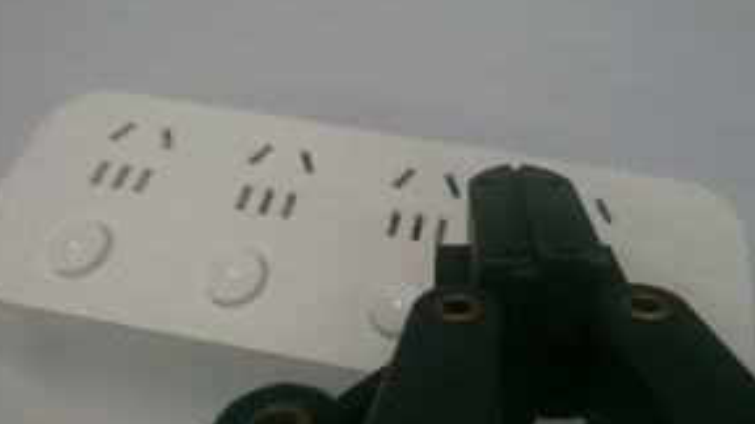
- Which way should the power strip be pushed to move it toward the nearest side edge of the photo, right or left?
- left
- Which way would a fan aimed from the power strip at the round white button at pixel <79, 244> push the air, left or right as seen by the camera?
- left
- Which half of the frame is the better place to drop a tool that must not touch the round white button at pixel <79, 244>, left or right?
- right
